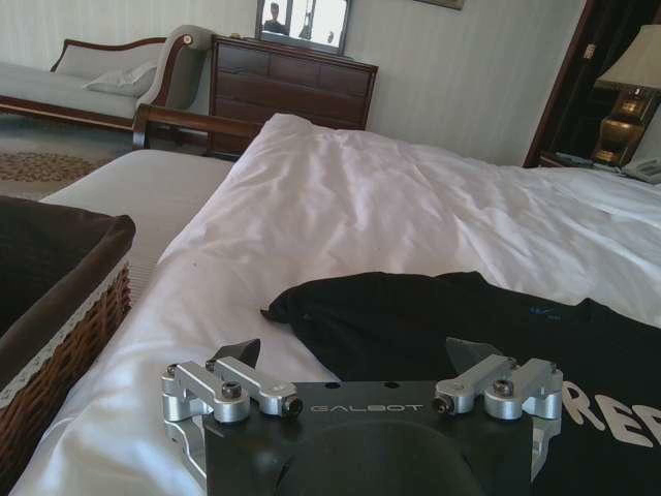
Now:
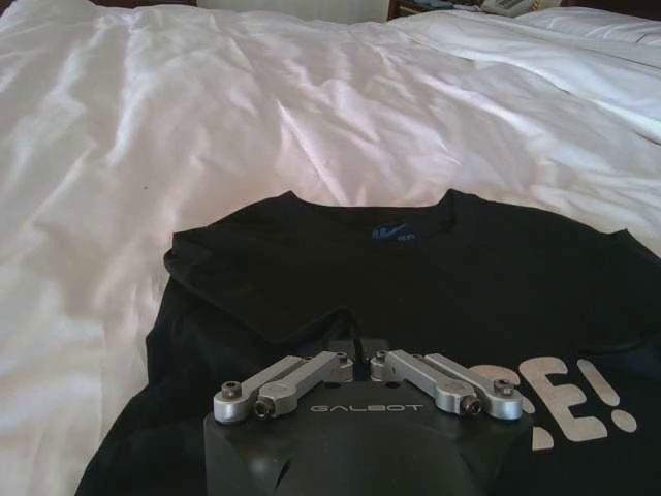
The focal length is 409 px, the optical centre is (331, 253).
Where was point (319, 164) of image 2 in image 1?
[488, 261]
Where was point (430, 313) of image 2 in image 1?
[570, 360]
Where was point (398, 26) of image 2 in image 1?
[541, 174]
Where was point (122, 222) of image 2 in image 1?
[371, 264]
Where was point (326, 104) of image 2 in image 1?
[489, 224]
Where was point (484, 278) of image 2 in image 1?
[610, 354]
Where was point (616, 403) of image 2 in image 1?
out of view
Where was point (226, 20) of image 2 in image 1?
[404, 148]
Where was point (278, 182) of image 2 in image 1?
[457, 266]
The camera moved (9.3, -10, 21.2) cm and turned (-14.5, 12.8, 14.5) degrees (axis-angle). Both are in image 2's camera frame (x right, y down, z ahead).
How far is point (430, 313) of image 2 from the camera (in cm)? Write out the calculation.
Same point in image 1: (570, 360)
Lens distortion: small
Without the rotation = (570, 360) rotated by (14.5, -12.8, -14.5) degrees = (462, 205)
Disparity in y = 205 − 313 = -108 px
Pixels from centre = 205 − 253 = -48 px
Depth = (focal length × move down − pixels from centre × move ahead) ÷ disparity = (409 × (-10) − (-48) × 21.2) ÷ (-108) = (-4090 − (-1017.6)) ÷ (-108) = -3072.4 ÷ (-108) = 28.4 cm
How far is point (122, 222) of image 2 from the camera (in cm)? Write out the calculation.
Same point in image 1: (371, 264)
Lens distortion: small
Without the rotation = (371, 264) rotated by (14.5, -12.8, -14.5) degrees = (268, 160)
Disparity in x = 268 − 122 = 146 px
Pixels from centre = 268 − 331 = -63 px
Depth = (focal length × move right − pixels from centre × move ahead) ÷ disparity = (409 × 9.3 − (-63) × 21.2) ÷ 146 = (3803.7 − (-1335.6)) ÷ 146 = 5139.3 ÷ 146 = 35.2 cm
